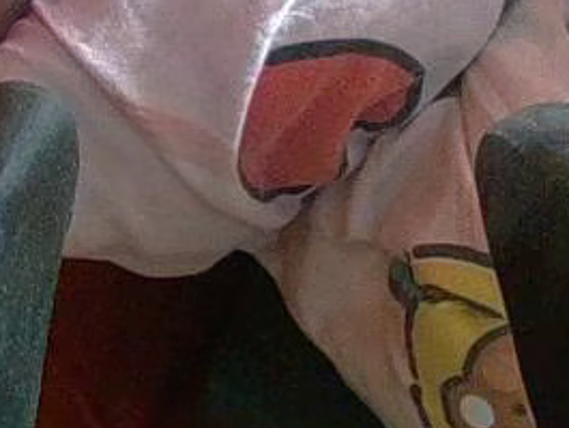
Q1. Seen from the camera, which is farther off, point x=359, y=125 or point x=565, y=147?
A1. Point x=359, y=125, by depth.

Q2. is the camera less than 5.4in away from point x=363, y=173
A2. No.

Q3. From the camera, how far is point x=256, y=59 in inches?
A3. Looks like 8.5in.

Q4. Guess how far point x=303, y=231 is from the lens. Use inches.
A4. About 12.2in from the camera.

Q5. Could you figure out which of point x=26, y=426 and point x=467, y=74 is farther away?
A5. Point x=467, y=74 is further away.

